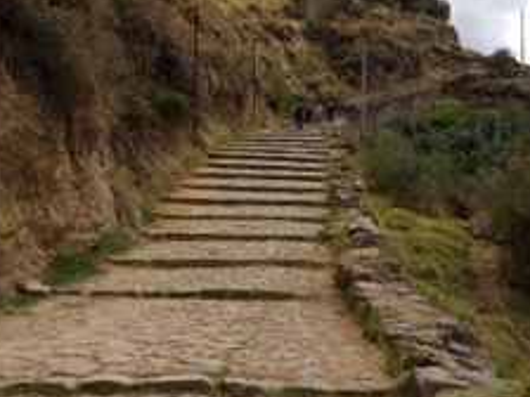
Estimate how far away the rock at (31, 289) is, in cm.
936.3
